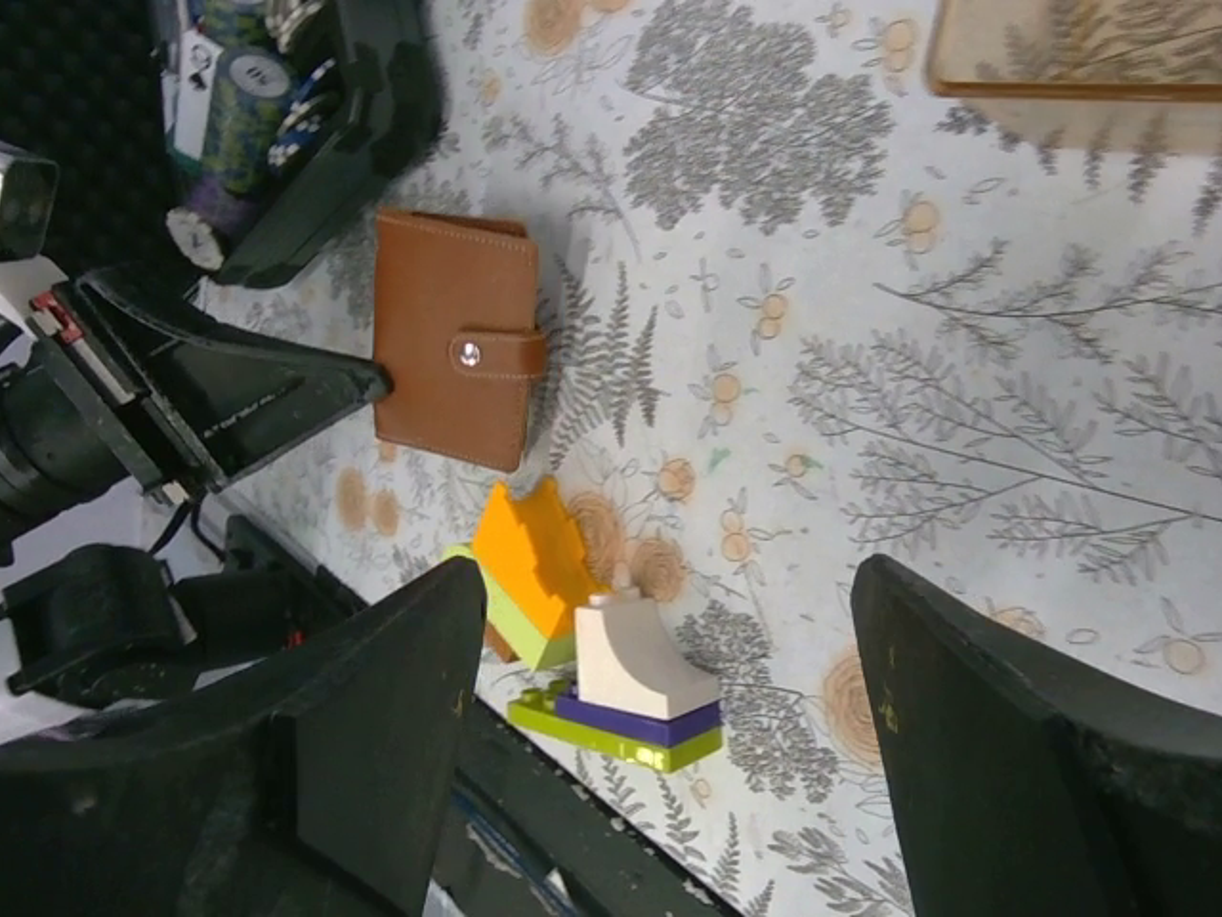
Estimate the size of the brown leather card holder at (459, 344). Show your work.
Real span ≈ 10.6 cm
Opposite edges: (460, 216), (460, 457)
Span in the image = 457 - 216 = 241 px
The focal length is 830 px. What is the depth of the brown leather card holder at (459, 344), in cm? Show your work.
Depth = focal length * real span / span in the image = 830 * 10.6 / 241 = 36.5 cm
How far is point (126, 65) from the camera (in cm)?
53.9
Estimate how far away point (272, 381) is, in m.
0.362
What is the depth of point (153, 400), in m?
0.338
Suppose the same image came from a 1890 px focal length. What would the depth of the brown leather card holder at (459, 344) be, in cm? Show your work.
Depth = focal length * real span / span in the image = 1890 * 10.6 / 241 = 83.1 cm
